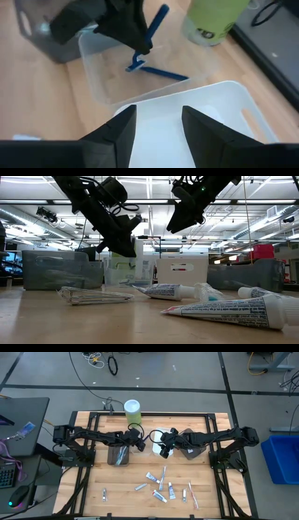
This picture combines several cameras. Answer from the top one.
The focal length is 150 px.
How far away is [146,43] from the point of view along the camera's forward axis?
0.221m

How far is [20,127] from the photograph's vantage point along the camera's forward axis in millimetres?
248

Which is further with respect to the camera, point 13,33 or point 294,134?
point 13,33

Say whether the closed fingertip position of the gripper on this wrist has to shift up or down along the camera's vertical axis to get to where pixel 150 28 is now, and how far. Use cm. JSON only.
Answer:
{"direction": "up", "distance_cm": 9.5}

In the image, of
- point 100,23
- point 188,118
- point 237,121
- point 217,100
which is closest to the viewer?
point 188,118

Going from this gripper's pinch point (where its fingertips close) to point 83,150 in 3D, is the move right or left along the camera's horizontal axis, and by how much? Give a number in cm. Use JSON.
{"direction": "left", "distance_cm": 2.6}

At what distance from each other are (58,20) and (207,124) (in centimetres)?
14.3

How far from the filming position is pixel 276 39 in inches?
59.73

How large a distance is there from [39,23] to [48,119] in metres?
0.200

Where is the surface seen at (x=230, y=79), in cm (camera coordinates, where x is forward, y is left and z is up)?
(32.1, -17.3, 1.3)

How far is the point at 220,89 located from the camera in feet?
0.774

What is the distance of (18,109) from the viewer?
0.855ft

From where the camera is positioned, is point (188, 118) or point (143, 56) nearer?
point (188, 118)

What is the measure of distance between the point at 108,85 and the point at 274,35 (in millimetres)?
1933

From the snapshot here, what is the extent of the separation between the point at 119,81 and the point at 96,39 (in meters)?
0.086

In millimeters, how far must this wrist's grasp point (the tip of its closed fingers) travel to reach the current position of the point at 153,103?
103

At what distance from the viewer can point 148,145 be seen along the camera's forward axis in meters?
0.245

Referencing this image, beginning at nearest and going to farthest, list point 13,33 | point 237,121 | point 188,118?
point 188,118 < point 237,121 < point 13,33

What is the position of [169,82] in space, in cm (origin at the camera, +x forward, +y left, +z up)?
(30.6, -4.3, 0.5)

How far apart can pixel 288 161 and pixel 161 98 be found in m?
0.172

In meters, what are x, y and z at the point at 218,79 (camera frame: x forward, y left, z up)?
(0.318, -0.147, 0.012)

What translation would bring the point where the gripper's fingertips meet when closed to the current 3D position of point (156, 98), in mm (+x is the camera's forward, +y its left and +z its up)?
(93, 0, 0)

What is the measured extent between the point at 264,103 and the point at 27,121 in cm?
43.8

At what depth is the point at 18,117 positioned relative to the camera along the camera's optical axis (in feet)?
0.834

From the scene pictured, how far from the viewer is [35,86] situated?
11.08 inches

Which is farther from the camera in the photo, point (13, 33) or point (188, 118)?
point (13, 33)

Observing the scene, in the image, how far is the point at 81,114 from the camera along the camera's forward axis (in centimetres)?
26.5
